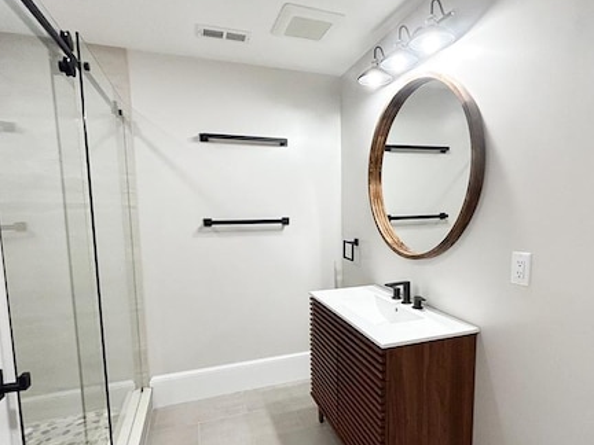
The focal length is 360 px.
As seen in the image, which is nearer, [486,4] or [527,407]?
[527,407]

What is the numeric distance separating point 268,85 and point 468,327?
2.07m

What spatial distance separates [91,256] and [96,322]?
1.04 ft

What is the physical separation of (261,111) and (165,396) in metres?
2.08

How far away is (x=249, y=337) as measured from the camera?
270cm

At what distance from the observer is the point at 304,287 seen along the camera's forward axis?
2.81m

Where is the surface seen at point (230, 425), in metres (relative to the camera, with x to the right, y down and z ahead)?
(-0.41, 1.27, 2.22)

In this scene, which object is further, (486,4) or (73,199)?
(73,199)

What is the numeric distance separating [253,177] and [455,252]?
1563 millimetres

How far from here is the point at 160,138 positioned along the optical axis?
251 centimetres

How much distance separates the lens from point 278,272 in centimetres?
275

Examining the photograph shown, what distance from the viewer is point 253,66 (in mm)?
2641

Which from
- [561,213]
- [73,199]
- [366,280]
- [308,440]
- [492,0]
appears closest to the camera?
[561,213]

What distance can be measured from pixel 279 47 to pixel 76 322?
188cm

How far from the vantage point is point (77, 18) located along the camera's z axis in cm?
209

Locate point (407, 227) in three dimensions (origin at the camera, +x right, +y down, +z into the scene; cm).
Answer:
(63, 3, 200)

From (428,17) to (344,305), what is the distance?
147cm

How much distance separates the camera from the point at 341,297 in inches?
81.6

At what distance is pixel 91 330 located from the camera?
1.78 m

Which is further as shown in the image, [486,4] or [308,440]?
[308,440]

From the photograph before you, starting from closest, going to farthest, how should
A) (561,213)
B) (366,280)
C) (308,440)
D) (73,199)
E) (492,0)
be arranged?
(561,213), (492,0), (73,199), (308,440), (366,280)

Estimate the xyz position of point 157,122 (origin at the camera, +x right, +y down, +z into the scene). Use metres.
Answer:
(-0.89, -0.63, 2.50)

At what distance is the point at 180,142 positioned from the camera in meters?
2.54
